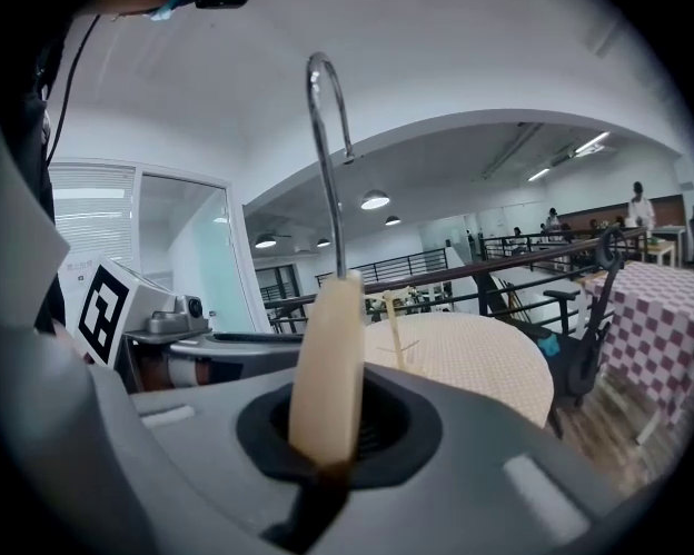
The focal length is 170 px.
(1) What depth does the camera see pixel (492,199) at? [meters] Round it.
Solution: Around 5.16 m
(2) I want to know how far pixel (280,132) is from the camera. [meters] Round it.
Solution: Around 1.44 m
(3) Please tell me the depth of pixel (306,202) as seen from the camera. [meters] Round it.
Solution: Around 5.22 m
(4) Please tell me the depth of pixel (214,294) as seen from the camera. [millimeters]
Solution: Around 1777 mm
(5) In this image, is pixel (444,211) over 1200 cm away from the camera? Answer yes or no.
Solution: No
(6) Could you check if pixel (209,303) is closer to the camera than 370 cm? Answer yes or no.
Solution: Yes
